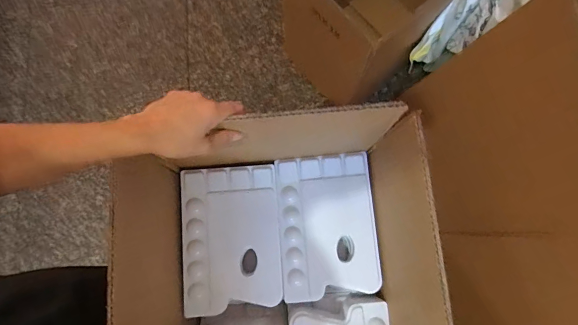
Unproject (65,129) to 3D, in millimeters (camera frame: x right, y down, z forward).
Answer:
(-210, -31, 334)

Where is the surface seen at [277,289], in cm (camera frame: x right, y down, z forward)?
(-1.8, 21.0, 58.6)

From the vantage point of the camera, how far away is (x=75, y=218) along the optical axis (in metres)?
1.226

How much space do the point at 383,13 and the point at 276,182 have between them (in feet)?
3.820

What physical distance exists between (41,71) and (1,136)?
51.51 inches

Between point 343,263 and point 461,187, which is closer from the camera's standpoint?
point 343,263

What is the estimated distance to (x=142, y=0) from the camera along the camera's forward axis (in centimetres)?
136.9

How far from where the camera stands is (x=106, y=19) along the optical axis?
1331 millimetres

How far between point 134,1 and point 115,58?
0.231 meters

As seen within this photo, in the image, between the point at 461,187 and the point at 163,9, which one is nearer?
the point at 461,187

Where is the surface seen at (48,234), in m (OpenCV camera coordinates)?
(-0.836, 0.249, 1.235)

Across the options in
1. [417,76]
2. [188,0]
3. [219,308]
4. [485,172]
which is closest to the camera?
[219,308]

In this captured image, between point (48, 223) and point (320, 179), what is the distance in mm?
1099

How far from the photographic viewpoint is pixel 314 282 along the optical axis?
0.580 m

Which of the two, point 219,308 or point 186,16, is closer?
point 219,308

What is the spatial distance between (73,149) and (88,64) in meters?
1.228

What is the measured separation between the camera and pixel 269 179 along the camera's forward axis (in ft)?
2.003

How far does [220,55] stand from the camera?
1351 millimetres

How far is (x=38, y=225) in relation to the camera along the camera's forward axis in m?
1.233

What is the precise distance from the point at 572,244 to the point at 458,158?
355 millimetres

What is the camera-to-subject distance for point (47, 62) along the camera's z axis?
1.357 meters

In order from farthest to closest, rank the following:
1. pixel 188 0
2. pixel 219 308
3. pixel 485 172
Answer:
1. pixel 188 0
2. pixel 485 172
3. pixel 219 308

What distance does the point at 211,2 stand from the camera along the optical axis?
1.348 m
